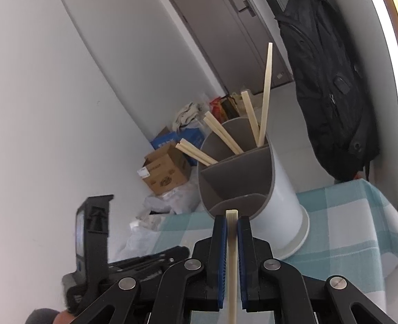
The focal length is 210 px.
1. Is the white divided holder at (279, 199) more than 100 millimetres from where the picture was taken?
yes
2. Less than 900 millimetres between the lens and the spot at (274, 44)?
no
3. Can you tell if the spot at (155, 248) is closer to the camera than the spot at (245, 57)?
yes
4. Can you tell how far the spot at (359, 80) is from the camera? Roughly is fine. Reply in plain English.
The photo places the spot at (359, 80) at a depth of 309 millimetres.
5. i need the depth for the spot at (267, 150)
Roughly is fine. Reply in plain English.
Seen from the camera, the spot at (267, 150) lies at a depth of 234 millimetres.
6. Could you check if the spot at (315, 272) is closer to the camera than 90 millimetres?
no
